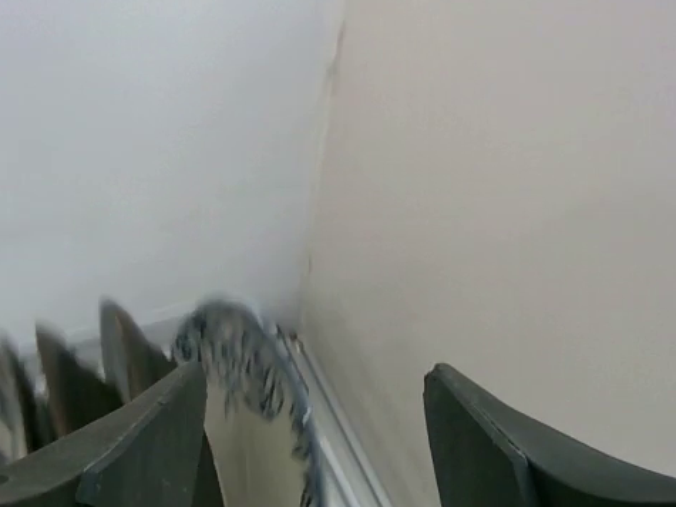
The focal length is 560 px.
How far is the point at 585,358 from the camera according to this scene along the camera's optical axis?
0.929 ft

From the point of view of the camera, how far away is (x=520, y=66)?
28.8 centimetres

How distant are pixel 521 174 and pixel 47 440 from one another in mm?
263

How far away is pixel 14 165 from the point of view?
0.380 meters

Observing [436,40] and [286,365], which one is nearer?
[286,365]

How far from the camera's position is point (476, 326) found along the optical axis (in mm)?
357

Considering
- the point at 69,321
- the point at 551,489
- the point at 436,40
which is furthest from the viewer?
the point at 69,321

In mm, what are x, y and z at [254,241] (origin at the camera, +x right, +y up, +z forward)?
(-79, 11, 527)

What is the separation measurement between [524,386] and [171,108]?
0.991ft

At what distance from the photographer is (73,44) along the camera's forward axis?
1.141ft

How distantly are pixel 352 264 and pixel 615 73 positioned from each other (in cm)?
28.1

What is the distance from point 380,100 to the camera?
0.401 meters

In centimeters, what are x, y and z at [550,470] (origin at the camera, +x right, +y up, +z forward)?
(2.9, -3.0, 7.6)

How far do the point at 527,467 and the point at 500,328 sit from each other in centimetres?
26.7

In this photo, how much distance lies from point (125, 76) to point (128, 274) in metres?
0.181

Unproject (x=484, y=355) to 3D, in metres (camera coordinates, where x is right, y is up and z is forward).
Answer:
(0.093, -0.065, 0.353)

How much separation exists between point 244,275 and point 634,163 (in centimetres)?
38.3

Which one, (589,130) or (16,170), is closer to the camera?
(589,130)

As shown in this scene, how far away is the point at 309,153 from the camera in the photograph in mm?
485

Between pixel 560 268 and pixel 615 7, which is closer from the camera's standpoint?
pixel 615 7

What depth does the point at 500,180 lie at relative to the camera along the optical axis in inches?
12.40

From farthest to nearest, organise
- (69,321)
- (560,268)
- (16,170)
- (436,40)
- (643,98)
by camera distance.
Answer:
(69,321) > (16,170) > (436,40) > (560,268) > (643,98)

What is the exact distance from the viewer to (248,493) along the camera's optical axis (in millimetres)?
349
